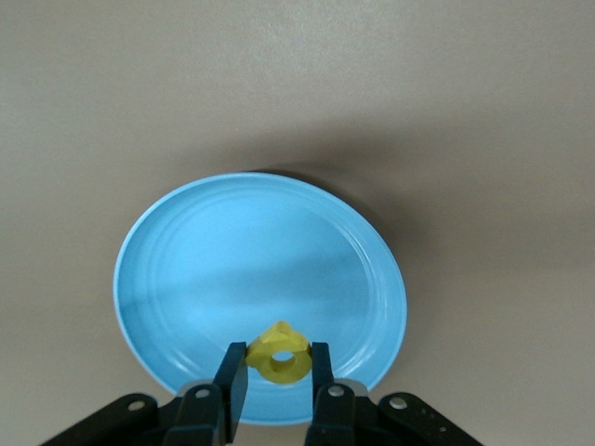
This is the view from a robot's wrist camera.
The range from the camera to the spot at (165, 32) is 20.8 centimetres.
The camera sees the spot at (197, 162) at a depth of 23.5 centimetres.
The depth at the spot at (157, 226) is 23.7 centimetres.
Between the spot at (526, 350) and the spot at (260, 139), the one that comes first in depth is the spot at (260, 139).
Along the camera's viewing axis, the spot at (216, 251) is 25.1 centimetres out.
A straight line from the spot at (165, 32) to the spot at (216, 251) would be 13.9 centimetres long.
